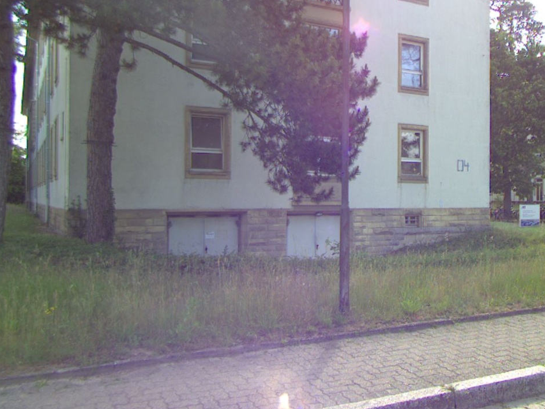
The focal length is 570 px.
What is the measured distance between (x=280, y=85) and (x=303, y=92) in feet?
2.03

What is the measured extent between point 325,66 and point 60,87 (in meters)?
11.8

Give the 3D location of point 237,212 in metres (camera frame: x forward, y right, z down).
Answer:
(19.82, -1.16, 0.26)

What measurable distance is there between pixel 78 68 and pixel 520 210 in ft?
62.2

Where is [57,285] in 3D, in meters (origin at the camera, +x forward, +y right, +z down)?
(7.24, -2.57, 0.94)

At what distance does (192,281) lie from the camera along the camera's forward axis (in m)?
8.16

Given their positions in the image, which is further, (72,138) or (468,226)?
(468,226)

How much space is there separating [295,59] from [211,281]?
142 inches

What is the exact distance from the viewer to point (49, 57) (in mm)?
24054

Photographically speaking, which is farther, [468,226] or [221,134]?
[468,226]

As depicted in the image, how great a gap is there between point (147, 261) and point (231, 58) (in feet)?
12.6

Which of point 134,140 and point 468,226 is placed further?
point 468,226

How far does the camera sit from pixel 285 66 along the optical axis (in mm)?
8797

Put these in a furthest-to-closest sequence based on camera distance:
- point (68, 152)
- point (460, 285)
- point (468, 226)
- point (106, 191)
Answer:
point (468, 226)
point (68, 152)
point (106, 191)
point (460, 285)

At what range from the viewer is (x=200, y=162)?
73.5ft

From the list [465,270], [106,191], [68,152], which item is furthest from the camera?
[68,152]

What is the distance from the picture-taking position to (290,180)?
1197 cm

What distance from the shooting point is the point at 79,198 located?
17.5 metres

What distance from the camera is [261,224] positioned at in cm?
1982

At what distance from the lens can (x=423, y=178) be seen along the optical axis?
22573 millimetres

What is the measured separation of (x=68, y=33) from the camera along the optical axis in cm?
865

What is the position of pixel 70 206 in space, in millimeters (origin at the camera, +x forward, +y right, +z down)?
(17423, -5832, 44)

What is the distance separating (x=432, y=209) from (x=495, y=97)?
604 inches
